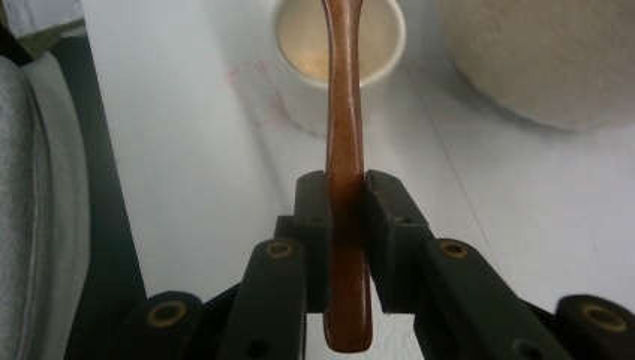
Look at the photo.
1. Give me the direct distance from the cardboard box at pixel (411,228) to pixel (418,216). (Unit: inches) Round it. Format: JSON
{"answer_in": null}
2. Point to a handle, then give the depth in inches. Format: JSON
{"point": [345, 225], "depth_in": 4}
